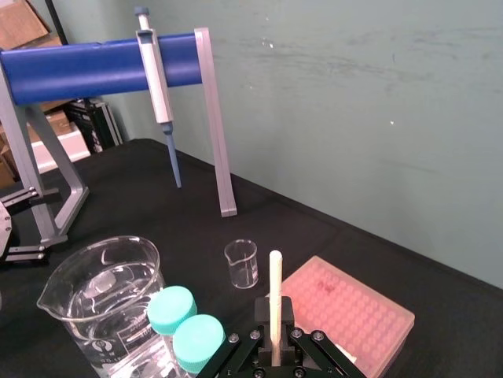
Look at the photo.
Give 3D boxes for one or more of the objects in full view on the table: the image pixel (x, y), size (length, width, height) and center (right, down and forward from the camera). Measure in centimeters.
1. small glass beaker: [240, 255]; [3.9, 3.7, 5.0]; [-1.0, 9.5, 38.6] cm

